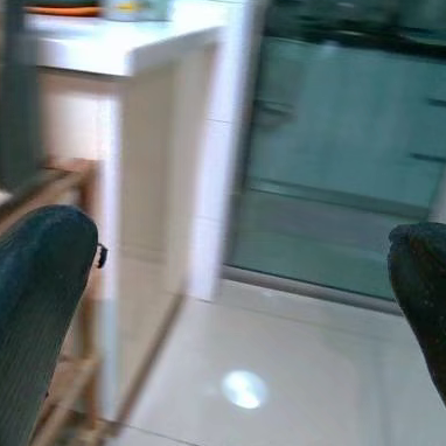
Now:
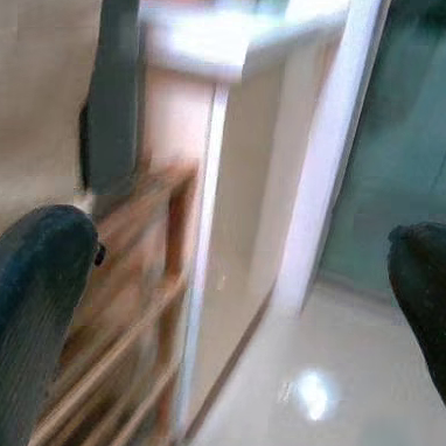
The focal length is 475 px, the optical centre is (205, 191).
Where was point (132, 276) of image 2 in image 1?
hidden
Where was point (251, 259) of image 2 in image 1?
[162, 256]
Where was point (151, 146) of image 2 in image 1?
[56, 150]
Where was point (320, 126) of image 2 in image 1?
[215, 130]
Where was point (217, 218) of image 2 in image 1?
[124, 215]
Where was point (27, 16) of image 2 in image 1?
out of view
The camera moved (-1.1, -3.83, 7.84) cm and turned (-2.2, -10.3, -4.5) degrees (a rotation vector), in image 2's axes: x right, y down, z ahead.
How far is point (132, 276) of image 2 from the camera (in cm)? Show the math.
Match in image 1: hidden, so can't triangulate
Depth by eye: about 72.0 cm
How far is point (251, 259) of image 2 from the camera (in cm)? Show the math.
Match in image 1: (162, 256)
Lens distortion: small
With the camera's turn undone = (162, 256) rotated by (2.2, 10.3, 4.5) degrees = (243, 237)
Disparity in y = 237 - 259 = -22 px
Pixels from centre = 237 - 191 = 46 px
Depth = (focal length * move down - pixels from centre * move ahead) / disparity = (475 * (-3.83) - 46 * 7.84) / (-22) = (-1819.25 - 360.64) / (-22) = -2179.89 / (-22) = 99.1 cm
